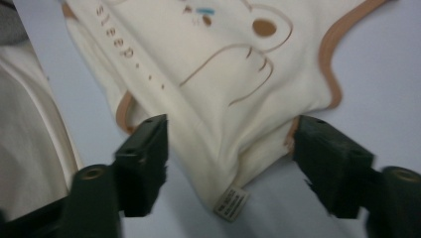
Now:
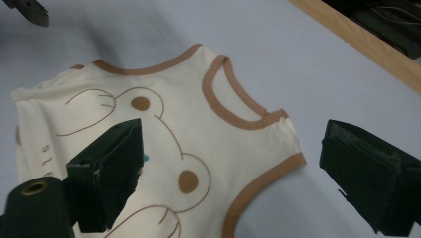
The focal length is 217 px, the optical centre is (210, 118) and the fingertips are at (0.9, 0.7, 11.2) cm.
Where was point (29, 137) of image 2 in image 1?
[79, 3]
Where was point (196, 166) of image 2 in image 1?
[269, 14]
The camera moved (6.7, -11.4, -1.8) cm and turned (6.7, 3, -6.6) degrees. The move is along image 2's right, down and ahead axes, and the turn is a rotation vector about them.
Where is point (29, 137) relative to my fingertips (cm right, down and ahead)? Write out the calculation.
Match in image 1: (79, 3)
Lens distortion: small
Corrected for the turn = (79, 3) rotated by (-6.7, -3, 6.6) degrees = (84, 17)
Shift in y = 17 - 137 = -120 px
Pixels from centre = 17 - 118 = -101 px
Depth = (focal length * move down - pixels from centre * move ahead) / shift = (217 * (-11.4) - (-101) * (-1.8)) / (-120) = (-2473.8 - 181.8) / (-120) = -2655.6 / (-120) = 22.1 cm
Right of the camera ~ -18.7 cm
Down from the camera ~ 1.9 cm
Offset = (right, down, depth) - fingertips = (-18.7, 1.9, 22.1) - (0.9, 0.7, 11.2) = (-19.6, 1.2, 10.9) cm
Would closing now pinch that exact spot? no
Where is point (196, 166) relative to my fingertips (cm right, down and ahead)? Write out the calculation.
Match in image 1: (269, 14)
Lens distortion: small
Corrected for the turn = (269, 14) rotated by (-6.7, -3, 6.6) degrees = (264, 51)
Shift in y = 51 - 166 = -115 px
Pixels from centre = 51 - 118 = -67 px
Depth = (focal length * move down - pixels from centre * move ahead) / shift = (217 * (-11.4) - (-67) * (-1.8)) / (-115) = (-2473.8 - 120.6) / (-115) = -2594.4 / (-115) = 22.6 cm
Right of the camera = (x - centre x) * depth / focal length = (196 - 210) * 22.6 / 217 = -1.5 cm
Down from the camera = (y - centre y) * depth / focal length = (166 - 118) * 22.6 / 217 = 5.0 cm
Offset = (right, down, depth) - fingertips = (-1.5, 5.0, 22.6) - (0.9, 0.7, 11.2) = (-2.4, 4.3, 11.4) cm
Would closing now pinch that exact spot? no
